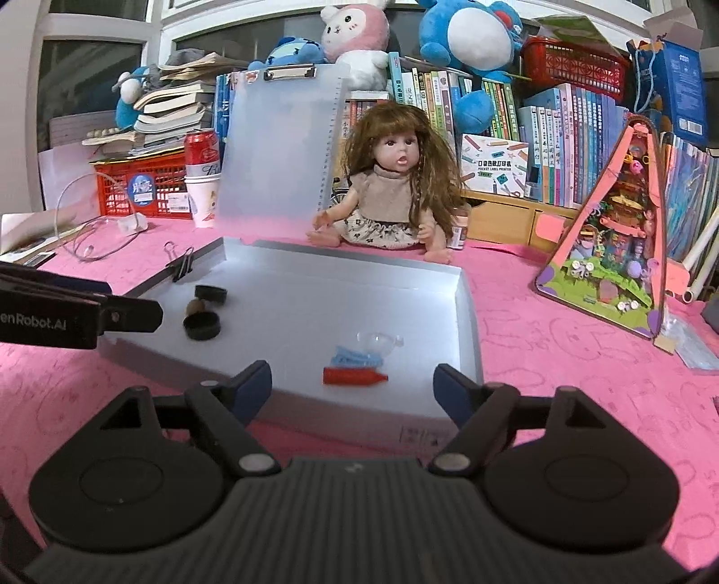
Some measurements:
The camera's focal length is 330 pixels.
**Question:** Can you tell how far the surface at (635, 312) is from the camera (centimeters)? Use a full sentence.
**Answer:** Measured from the camera, the surface at (635, 312) is 29.8 centimeters away.

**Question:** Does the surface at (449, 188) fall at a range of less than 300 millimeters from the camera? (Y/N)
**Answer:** N.

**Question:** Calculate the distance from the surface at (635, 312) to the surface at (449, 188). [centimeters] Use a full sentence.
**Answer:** The 3D distance between the surface at (635, 312) and the surface at (449, 188) comes to 32.2 centimeters.

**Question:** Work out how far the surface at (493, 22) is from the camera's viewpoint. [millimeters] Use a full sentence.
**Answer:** The range from the camera to the surface at (493, 22) is 451 millimeters.

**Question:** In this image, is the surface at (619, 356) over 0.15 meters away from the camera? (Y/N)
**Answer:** Y.

